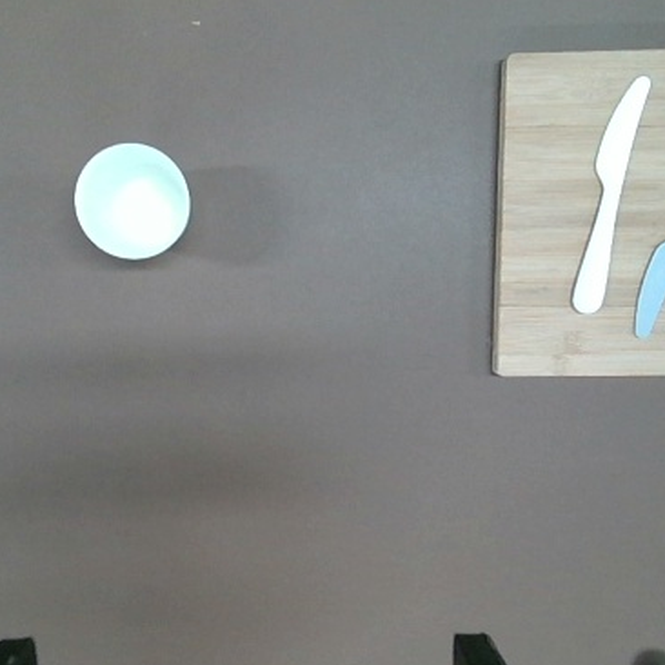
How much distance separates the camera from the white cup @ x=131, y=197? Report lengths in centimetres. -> It's about 50.8 centimetres away.
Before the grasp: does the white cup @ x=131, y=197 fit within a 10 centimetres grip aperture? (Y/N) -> Y
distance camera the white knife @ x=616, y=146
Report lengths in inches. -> Close to 20.4 inches.
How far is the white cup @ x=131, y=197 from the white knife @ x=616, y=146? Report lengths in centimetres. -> 35.9 centimetres
